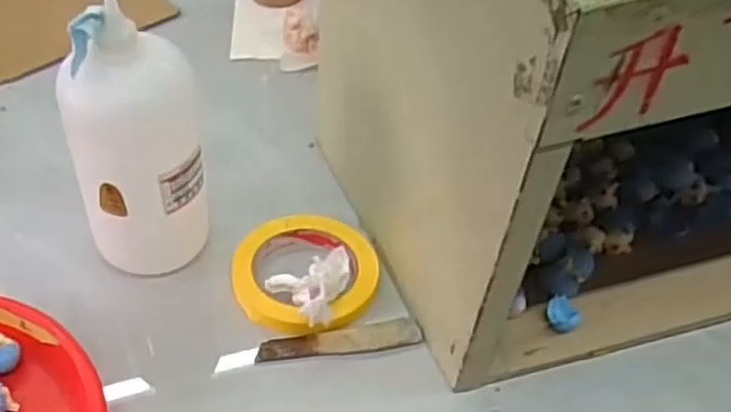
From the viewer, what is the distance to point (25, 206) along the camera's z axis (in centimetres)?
63.5

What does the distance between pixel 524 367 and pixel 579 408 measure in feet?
0.140

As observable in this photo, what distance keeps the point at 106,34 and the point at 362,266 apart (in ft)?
0.825

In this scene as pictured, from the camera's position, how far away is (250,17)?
84.4 cm

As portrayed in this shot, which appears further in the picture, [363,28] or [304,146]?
[304,146]

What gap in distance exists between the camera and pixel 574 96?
364 mm

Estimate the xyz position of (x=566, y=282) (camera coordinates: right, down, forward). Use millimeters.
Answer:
(137, 56, 567)

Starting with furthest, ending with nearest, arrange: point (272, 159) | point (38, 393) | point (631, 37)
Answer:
point (272, 159) > point (38, 393) > point (631, 37)

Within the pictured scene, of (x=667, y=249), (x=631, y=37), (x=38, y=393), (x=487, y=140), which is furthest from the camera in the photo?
(x=667, y=249)

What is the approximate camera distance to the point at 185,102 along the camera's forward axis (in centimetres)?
51.3

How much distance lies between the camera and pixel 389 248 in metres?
0.586

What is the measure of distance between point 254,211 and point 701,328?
1.108ft

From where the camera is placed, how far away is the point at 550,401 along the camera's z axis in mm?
524

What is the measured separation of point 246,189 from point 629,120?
350 mm

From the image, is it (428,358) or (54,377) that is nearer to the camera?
(54,377)

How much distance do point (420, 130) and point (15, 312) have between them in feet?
1.004

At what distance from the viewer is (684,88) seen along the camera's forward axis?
38.9 centimetres

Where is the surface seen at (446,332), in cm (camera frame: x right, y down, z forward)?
(5.2, 8.6, 51.7)

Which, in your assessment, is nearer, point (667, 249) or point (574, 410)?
point (574, 410)

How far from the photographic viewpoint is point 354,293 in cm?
56.4

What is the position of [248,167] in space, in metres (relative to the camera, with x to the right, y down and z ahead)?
(-0.107, -0.034, 0.679)

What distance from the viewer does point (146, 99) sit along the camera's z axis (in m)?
0.500

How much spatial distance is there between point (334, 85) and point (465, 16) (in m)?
0.222
